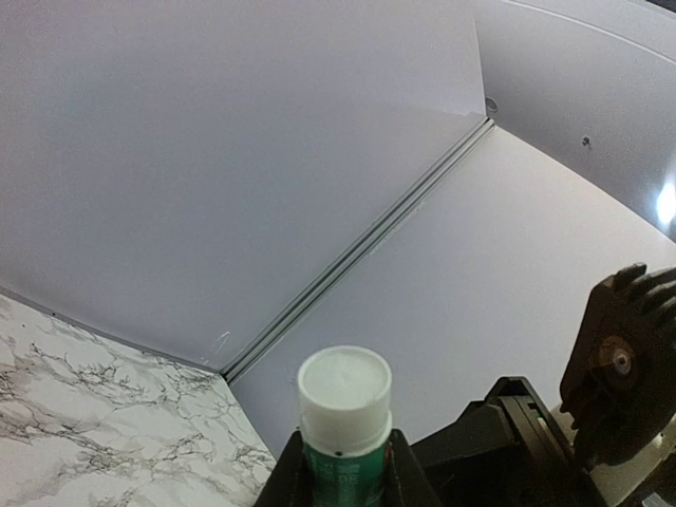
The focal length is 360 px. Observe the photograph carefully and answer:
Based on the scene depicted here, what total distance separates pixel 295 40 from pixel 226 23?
0.111 m

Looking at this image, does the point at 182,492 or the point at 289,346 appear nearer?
the point at 182,492

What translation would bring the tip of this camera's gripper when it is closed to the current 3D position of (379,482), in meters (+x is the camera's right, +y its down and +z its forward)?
(0.007, -0.001, -0.021)

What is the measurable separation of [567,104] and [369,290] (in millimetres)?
1869

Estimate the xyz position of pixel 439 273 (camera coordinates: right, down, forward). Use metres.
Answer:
(0.207, 0.027, 0.757)

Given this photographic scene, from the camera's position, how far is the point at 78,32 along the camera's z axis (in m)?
0.268

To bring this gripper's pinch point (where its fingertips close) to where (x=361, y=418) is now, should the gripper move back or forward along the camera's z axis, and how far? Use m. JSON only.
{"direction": "back", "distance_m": 0.034}

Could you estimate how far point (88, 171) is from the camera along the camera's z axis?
37.5 centimetres

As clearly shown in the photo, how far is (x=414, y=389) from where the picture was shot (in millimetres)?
670

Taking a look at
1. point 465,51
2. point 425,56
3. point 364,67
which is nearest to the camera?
point 364,67

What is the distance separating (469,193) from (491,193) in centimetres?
5.4

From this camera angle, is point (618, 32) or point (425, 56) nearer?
point (425, 56)

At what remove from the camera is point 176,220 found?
1.687 ft

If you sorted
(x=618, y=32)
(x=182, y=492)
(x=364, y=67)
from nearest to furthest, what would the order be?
(x=182, y=492), (x=364, y=67), (x=618, y=32)

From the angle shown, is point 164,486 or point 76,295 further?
point 76,295

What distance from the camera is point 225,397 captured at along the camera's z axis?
68.5 cm

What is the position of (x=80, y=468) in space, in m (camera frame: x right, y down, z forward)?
(-0.282, 0.222, 0.265)

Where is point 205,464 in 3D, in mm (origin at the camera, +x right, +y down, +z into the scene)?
(-211, 308, 454)

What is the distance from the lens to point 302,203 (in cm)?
66.7

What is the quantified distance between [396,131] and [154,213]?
0.497 m

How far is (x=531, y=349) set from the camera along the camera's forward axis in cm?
61.8

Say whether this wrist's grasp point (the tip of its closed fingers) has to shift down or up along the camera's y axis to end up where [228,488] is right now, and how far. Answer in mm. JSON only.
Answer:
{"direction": "down", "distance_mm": 290}

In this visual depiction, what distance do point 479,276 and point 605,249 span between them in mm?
300

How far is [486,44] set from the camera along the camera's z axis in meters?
1.857

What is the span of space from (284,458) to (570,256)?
0.770m

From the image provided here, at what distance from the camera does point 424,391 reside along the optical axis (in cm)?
66.1

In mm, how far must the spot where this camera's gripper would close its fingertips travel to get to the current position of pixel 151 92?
461
